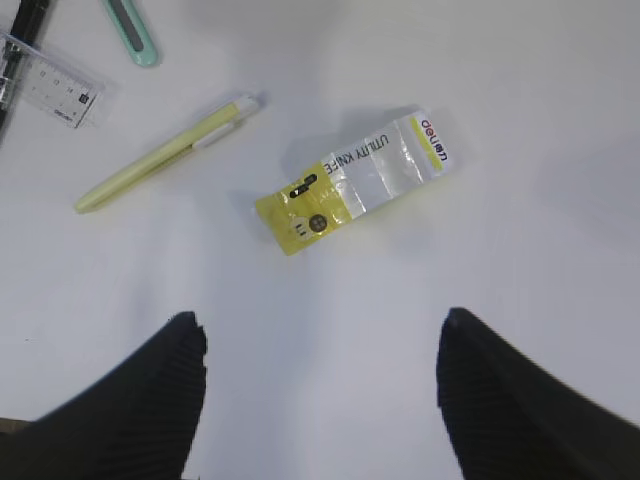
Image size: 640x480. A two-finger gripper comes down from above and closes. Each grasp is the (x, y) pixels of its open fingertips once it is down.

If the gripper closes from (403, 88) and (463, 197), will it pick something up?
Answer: Yes

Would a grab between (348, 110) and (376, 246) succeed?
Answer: Yes

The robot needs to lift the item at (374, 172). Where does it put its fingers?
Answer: [[346, 129], [392, 220]]

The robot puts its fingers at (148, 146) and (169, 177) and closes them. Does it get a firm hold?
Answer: Yes

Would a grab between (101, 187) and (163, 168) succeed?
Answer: No

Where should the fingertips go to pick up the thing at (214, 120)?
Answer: [[156, 132], [183, 178]]

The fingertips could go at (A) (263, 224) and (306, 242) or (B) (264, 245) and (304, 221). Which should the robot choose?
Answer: B

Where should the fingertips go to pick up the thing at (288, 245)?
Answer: [[251, 165], [305, 288]]

